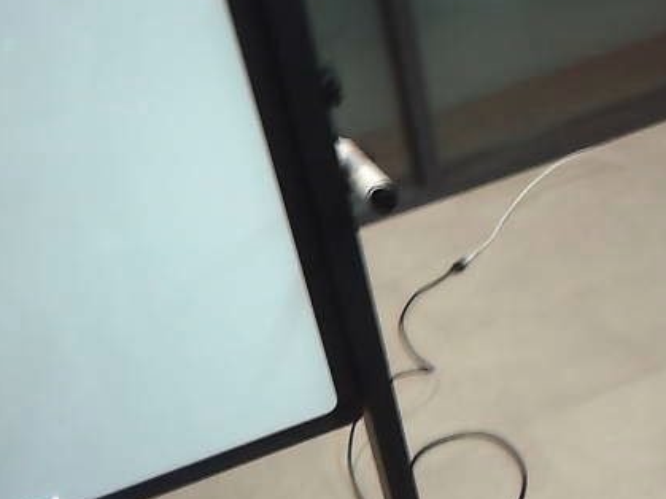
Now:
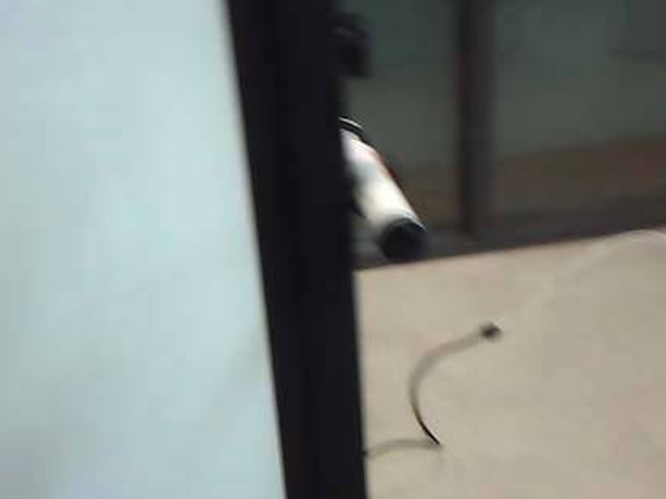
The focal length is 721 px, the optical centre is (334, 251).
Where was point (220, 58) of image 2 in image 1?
[253, 108]
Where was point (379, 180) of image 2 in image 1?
[360, 163]
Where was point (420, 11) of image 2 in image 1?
out of view
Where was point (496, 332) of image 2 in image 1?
[466, 266]
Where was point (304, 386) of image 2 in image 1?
[337, 302]
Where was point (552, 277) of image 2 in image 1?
[506, 206]
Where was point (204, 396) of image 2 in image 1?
[274, 321]
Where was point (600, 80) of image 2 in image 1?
[515, 21]
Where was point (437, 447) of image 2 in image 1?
[432, 371]
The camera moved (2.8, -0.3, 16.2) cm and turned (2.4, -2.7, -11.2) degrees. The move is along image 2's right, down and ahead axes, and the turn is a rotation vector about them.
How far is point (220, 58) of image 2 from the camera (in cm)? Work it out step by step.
Same point in image 1: (253, 108)
Lens distortion: small
Without the rotation = (253, 108) rotated by (-2.4, 2.7, 11.2) degrees = (314, 130)
Disparity in x = 314 - 220 = 94 px
Pixels from centre = 314 - 334 = -20 px
Depth = (focal length * move right - pixels from centre * move ahead) / disparity = (721 * 2.8 - (-20) * 16.2) / 94 = (2018.8 - (-324)) / 94 = 2342.8 / 94 = 24.9 cm
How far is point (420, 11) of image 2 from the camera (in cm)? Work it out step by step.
Same point in image 1: out of view, so can't triangulate
Depth by eye ≈ 167.8 cm
